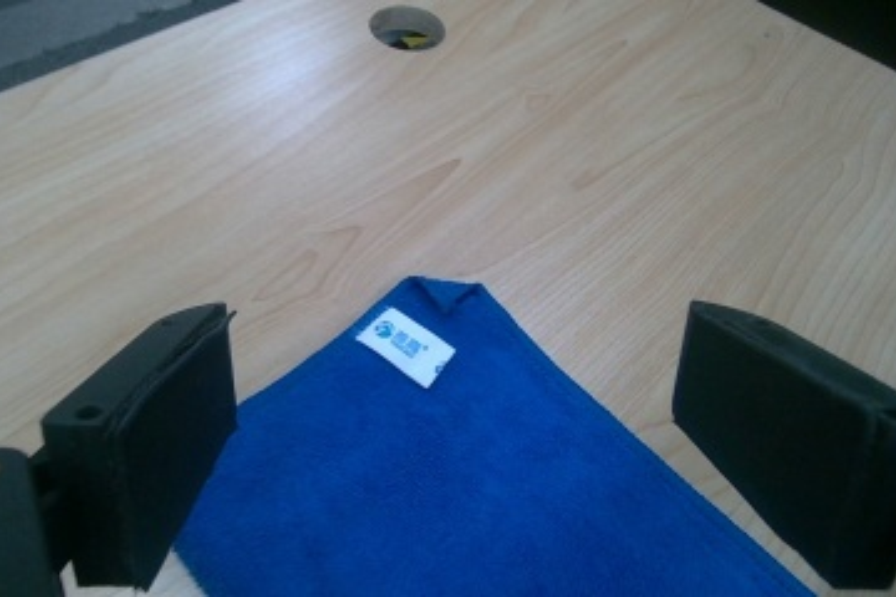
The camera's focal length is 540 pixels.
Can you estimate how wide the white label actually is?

1.8 cm

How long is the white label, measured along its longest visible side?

3.3 cm

